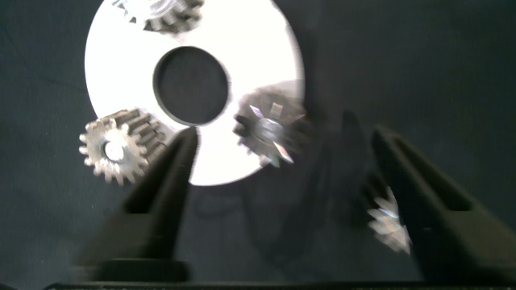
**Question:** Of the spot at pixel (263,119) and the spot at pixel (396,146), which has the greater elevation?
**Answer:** spot at pixel (396,146)

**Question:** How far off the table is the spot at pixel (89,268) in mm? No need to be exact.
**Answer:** 123

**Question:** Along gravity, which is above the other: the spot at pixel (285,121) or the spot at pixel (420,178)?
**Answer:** spot at pixel (420,178)

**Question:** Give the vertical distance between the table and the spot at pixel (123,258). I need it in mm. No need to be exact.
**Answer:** 120

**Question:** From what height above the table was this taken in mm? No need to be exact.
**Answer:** 170

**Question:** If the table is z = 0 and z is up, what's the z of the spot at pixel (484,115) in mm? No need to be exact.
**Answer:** 0

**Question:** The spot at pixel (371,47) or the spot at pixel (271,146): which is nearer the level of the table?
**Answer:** spot at pixel (371,47)

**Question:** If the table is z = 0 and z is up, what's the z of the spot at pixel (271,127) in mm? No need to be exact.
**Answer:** 28

